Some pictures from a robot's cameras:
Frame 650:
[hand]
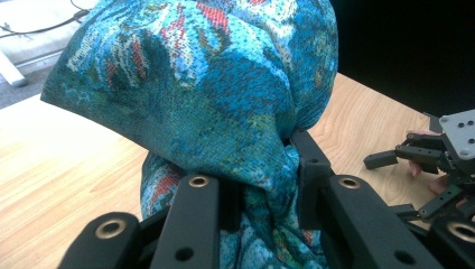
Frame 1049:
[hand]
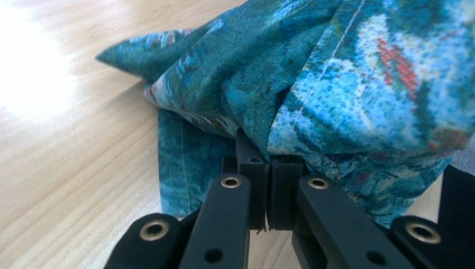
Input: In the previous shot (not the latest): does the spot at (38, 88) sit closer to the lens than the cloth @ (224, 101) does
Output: No
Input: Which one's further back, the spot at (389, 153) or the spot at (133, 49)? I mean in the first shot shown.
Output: The spot at (389, 153) is farther.
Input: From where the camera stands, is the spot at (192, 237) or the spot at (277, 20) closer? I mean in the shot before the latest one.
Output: That would be the spot at (192, 237).
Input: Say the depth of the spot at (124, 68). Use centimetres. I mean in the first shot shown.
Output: The depth is 7.7 centimeters.
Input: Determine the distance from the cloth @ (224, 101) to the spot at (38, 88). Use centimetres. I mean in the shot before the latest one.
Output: It's about 161.1 centimeters.
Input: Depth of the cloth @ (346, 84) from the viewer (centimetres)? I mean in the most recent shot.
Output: The cloth @ (346, 84) sits about 7.2 centimeters away.
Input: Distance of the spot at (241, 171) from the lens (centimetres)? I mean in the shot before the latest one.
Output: 7.7 centimeters from the camera.
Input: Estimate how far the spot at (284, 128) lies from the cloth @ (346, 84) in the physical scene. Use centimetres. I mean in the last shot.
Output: Roughly 2.3 centimeters in a straight line.
